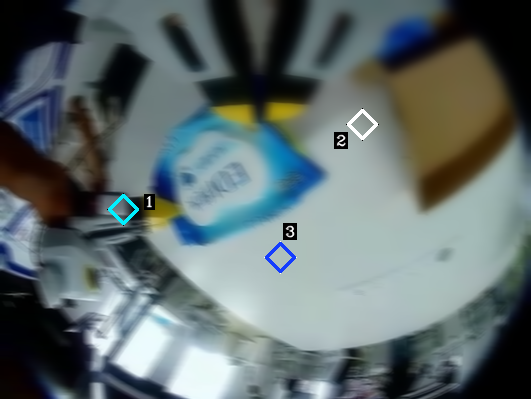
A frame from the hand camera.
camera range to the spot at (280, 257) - 31.0 centimetres
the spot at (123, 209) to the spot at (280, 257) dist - 26.4 centimetres
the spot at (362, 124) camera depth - 15.9 centimetres
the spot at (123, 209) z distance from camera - 12.9 centimetres
